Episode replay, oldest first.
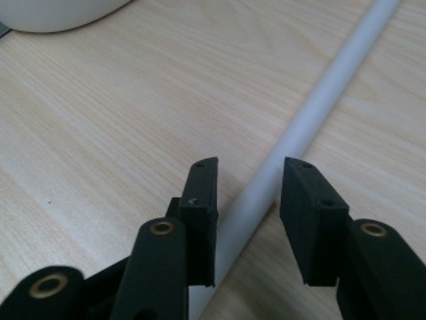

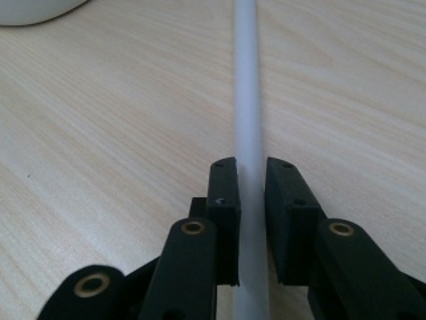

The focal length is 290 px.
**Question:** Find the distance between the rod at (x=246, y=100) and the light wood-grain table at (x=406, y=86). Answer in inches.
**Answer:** 3.0

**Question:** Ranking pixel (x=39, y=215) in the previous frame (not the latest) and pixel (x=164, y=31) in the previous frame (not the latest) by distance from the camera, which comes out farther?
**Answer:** pixel (x=164, y=31) in the previous frame (not the latest)

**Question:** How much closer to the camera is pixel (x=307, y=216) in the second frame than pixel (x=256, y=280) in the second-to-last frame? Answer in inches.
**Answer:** 1.3

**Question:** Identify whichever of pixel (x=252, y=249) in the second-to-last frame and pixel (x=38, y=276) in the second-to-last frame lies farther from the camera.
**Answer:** pixel (x=252, y=249) in the second-to-last frame

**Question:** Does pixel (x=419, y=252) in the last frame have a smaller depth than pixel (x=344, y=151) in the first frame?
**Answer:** Yes

